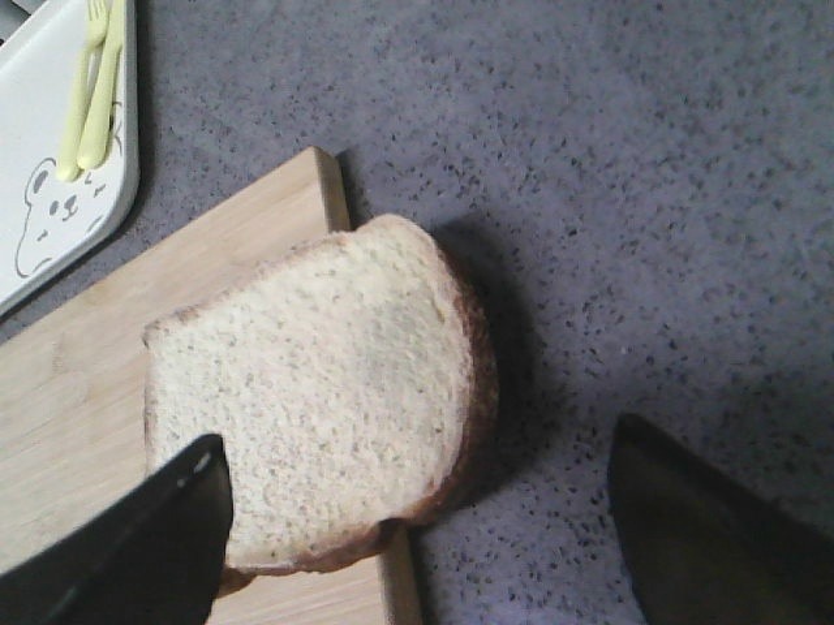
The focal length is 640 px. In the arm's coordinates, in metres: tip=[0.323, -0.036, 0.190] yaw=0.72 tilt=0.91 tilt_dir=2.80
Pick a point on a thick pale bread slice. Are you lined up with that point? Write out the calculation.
Thick pale bread slice: pixel (340, 370)
Spot straight below the gripper: (585, 507)
Error right in the image ≈ -0.062 m
Error up in the image ≈ 0.041 m
Image right, in the arm's axes = (cos(yaw), sin(yaw)) = (cos(0.72), sin(0.72)) = (0.752, 0.659)
Image up, in the arm's axes = (-sin(yaw), cos(yaw)) = (-0.659, 0.752)
Move = error right × image right + error up × image up = -0.062 × (0.752, 0.659) + 0.041 × (-0.659, 0.752) = (-0.074, -0.010) m
Target = tip + move = (0.323, -0.036) + (-0.074, -0.010) = (0.249, -0.046) m
Distance to move = √((-0.074)² + (-0.010)²) = 0.075 m
Lined up (within 0.02 m)? 0.075 ≥ 0.02, so no
